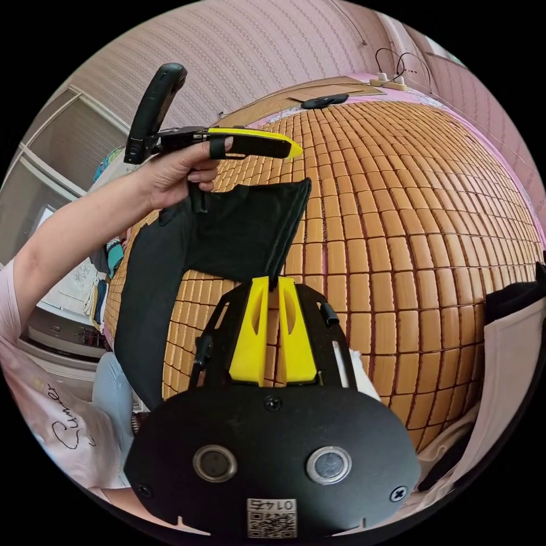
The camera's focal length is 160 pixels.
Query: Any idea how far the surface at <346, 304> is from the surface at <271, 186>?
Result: 0.227 metres.
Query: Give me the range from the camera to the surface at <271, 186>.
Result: 0.253 metres.
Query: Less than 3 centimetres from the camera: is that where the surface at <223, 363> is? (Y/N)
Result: N.
